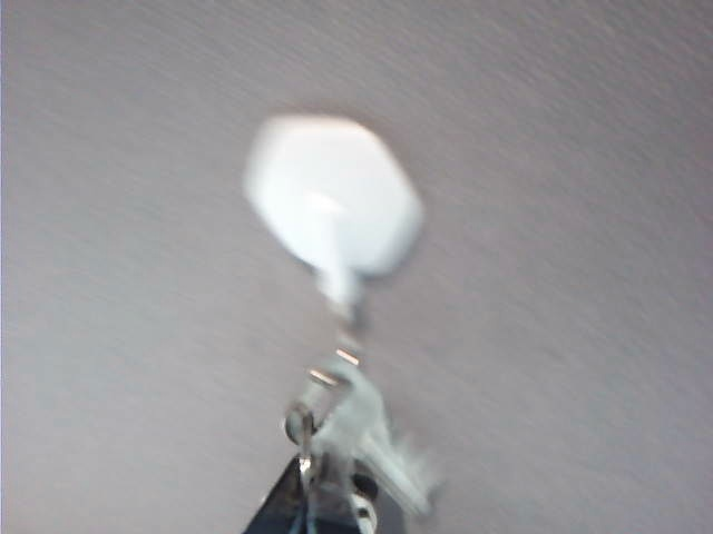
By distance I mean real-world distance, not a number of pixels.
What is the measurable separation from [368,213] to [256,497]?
124 millimetres

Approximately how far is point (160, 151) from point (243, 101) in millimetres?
23

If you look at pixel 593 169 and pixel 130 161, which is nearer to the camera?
pixel 593 169

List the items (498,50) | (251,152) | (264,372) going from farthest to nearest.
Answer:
(264,372), (251,152), (498,50)

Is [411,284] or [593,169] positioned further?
[411,284]

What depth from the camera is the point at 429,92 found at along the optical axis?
8.5cm

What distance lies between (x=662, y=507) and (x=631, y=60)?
11.0 centimetres

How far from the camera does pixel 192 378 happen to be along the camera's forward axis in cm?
14.7

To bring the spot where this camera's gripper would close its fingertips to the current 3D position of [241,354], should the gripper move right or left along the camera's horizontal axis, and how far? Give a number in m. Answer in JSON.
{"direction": "left", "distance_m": 0.024}

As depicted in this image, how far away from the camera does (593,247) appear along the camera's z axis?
9.3 cm

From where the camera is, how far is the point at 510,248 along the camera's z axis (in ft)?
0.320

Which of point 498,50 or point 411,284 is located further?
point 411,284

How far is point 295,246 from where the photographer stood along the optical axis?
0.107 metres

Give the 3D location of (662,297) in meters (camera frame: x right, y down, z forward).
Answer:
(0.056, 0.006, 0.095)

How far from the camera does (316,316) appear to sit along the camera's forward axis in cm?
12.1

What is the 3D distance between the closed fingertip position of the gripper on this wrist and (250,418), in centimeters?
6.0

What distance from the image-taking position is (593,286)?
0.320ft

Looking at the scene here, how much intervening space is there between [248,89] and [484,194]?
4.7 cm

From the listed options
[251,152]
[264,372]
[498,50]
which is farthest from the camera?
[264,372]

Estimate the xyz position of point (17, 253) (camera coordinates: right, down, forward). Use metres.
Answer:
(-0.091, -0.003, 0.135)

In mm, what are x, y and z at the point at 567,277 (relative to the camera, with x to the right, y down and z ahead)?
(39, 2, 98)

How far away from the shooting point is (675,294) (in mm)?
94

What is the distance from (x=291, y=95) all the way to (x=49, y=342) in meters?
0.116

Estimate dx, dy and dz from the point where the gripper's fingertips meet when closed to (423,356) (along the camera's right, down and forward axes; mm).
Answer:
(23, -16, 23)

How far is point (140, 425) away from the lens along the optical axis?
16.7 centimetres

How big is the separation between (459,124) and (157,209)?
69 millimetres

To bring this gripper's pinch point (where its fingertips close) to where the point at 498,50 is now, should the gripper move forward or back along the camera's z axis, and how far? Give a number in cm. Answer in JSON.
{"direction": "back", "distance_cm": 1.7}
